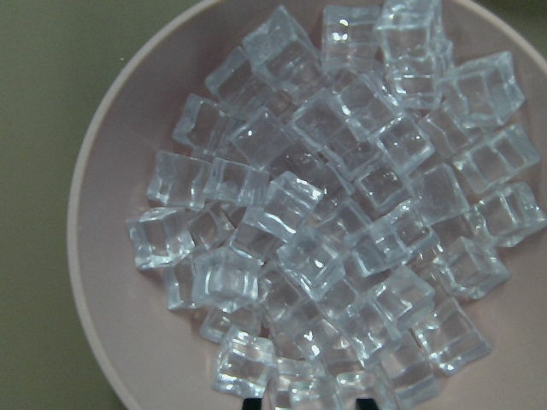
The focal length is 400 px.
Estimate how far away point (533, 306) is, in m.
0.17
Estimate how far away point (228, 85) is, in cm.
18.1
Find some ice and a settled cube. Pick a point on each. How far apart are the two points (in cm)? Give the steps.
Ice: at (506, 153), depth: about 17.1 cm
Settled cube: at (245, 360), depth: about 17.4 cm
Difference in the image plane: about 14.5 cm
Depth difference = 17.4 - 17.1 = 0.3 cm
Distance = sqrt(difference in the image plane^2 + depth difference^2) = sqrt(14.5^2 + 0.3^2) = 14.5 cm
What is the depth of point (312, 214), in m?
0.19
